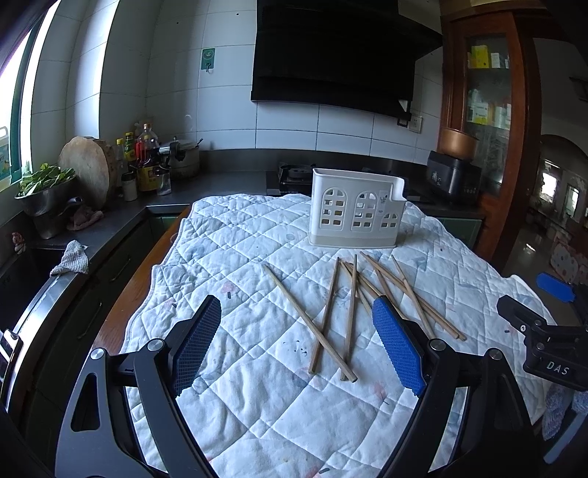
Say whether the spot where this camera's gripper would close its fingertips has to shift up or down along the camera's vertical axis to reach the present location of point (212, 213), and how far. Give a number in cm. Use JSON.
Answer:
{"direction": "up", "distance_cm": 10.0}

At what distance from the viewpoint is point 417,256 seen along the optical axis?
17.08 inches

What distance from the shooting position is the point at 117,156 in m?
0.673

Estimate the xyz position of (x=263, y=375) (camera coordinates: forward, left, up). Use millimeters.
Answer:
(200, 34, -141)

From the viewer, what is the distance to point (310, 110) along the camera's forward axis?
1069mm

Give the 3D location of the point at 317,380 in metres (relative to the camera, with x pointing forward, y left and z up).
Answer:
(0.201, -0.021, -0.147)

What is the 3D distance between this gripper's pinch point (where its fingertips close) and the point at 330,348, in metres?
0.130

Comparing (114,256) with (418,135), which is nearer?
(114,256)

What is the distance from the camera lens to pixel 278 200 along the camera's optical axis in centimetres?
66.7

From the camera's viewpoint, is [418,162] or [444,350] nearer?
[444,350]

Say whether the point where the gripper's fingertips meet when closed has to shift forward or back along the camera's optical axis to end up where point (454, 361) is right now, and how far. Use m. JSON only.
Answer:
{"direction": "back", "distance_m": 0.075}

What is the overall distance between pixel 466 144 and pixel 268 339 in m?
1.192

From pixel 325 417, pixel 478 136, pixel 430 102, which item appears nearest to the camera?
pixel 325 417

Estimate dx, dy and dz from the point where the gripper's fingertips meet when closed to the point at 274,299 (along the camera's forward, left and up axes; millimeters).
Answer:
(179, 31, -51)

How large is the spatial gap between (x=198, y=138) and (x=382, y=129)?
1037 millimetres

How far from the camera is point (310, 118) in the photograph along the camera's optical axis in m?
1.091

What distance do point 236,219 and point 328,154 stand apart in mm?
821

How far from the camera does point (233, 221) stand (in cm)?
52.9

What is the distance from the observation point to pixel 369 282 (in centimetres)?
33.9

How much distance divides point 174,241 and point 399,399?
0.489 m

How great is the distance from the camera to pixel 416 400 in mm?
166

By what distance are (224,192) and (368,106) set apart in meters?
0.876

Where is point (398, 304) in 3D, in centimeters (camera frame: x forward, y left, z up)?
(30.6, -15.2, -9.9)

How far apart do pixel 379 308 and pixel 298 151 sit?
115.3 centimetres

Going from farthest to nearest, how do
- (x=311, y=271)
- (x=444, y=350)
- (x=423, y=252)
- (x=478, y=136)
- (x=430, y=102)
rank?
(x=430, y=102) > (x=478, y=136) > (x=423, y=252) > (x=311, y=271) > (x=444, y=350)

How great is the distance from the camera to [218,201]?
2.104 feet
